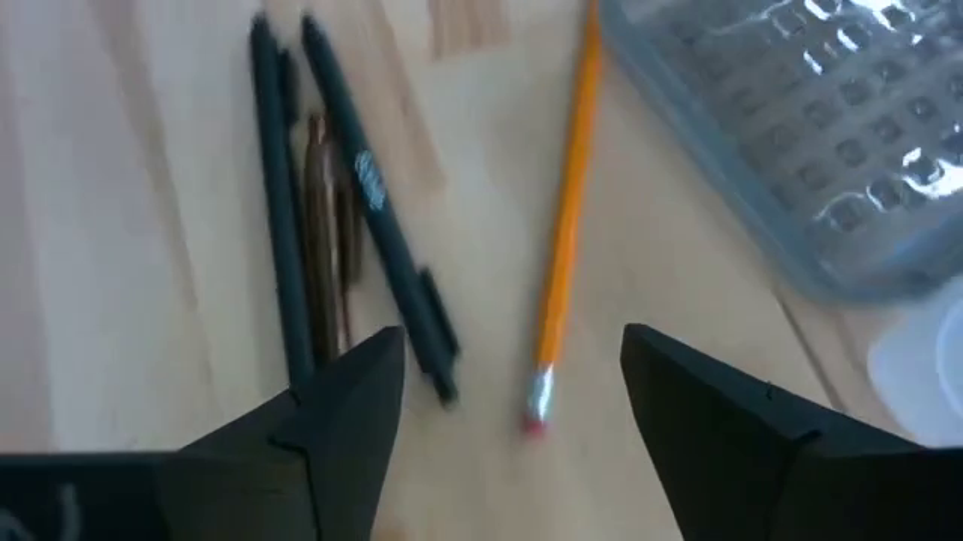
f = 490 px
(1) Rotate the picture 90 degrees clockwise. Does the thin brown pen @ (325, 196) end up above or below the orange pencil @ (562, 226)?
Solution: above
(2) To set a block down between the orange pencil @ (562, 226) and the thin brown pen @ (325, 196) in the image, which side of the thin brown pen @ (325, 196) should it go on, right or left?
Solution: right
